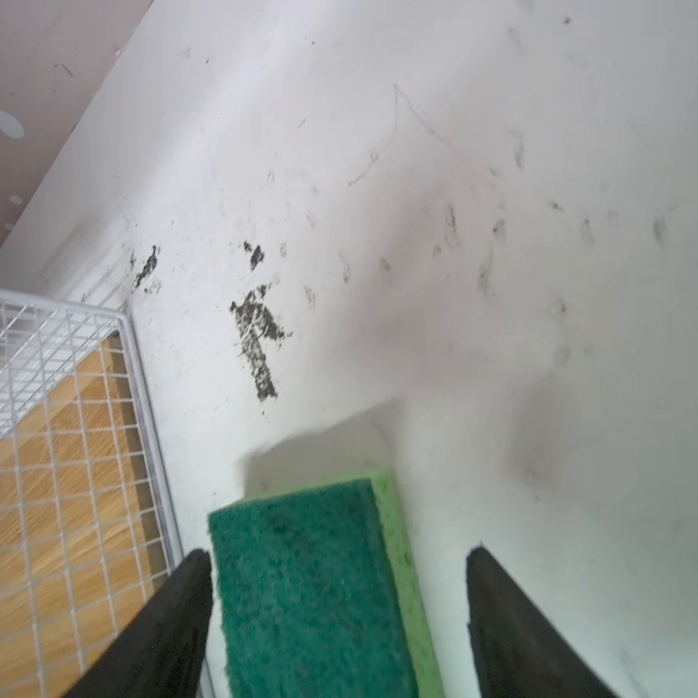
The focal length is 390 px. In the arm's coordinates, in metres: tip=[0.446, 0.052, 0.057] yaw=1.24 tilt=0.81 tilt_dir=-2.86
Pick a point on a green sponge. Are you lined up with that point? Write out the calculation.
Green sponge: pixel (326, 629)
Going straight down, the gripper lands at: (381, 536)
Gap right in the image ≈ -0.020 m
Gap up in the image ≈ -0.028 m
Image right, in the arm's axes = (cos(yaw), sin(yaw)) = (cos(1.24), sin(1.24)) = (0.325, 0.946)
Image up, in the arm's axes = (-sin(yaw), cos(yaw)) = (-0.946, 0.325)
Move = gap right × image right + gap up × image up = -0.020 × (0.325, 0.946) + (-0.028) × (-0.946, 0.325) = (0.020, -0.028) m
New position = tip + move = (0.446, 0.052) + (0.020, -0.028) = (0.466, 0.024) m
Distance to move = √(0.020² + (-0.028)²) = 0.034 m
Lined up (within 0.02 m)? 0.034 ≥ 0.02, so no
